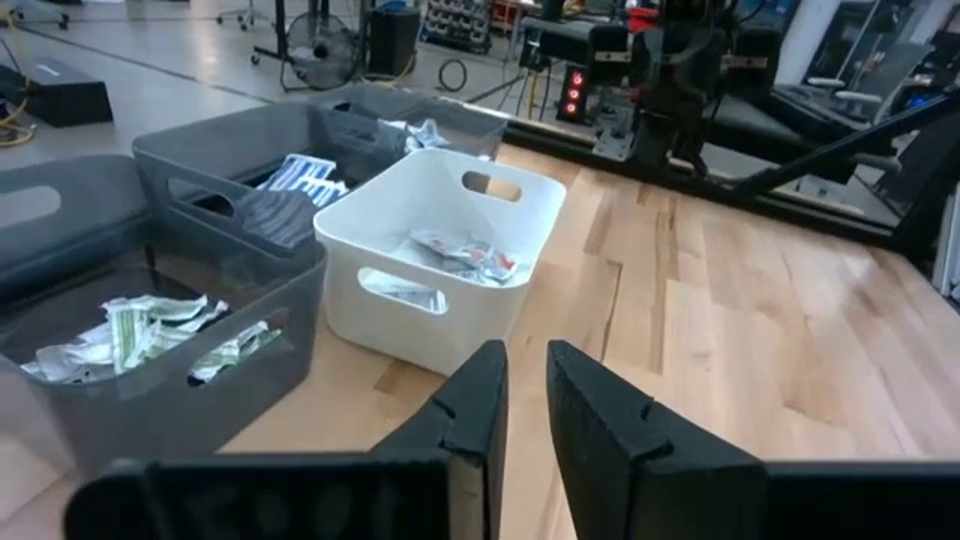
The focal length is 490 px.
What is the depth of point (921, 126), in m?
0.43
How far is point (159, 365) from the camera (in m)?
0.18
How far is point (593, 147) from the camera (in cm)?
59.1
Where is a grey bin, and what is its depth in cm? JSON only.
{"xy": [105, 240], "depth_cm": 31.6}
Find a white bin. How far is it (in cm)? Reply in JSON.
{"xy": [414, 197], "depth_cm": 38.1}
